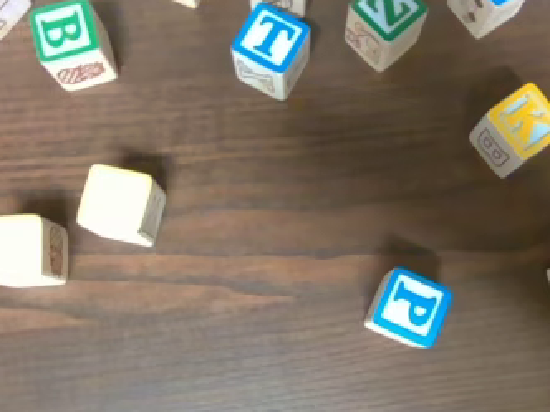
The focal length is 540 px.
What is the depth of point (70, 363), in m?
0.271
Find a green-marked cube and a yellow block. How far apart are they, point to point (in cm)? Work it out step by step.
Green-marked cube: pixel (386, 10), depth: about 27.0 cm
Yellow block: pixel (525, 119), depth: about 26.4 cm
Offset in the image plane: about 8.8 cm
Depth offset = 27.0 - 26.4 = 0.6 cm
Total distance = sqrt(offset in the image plane^2 + depth offset^2) = sqrt(8.8^2 + 0.6^2) = 8.8 cm
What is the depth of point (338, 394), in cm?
27.2
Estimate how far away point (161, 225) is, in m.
0.282
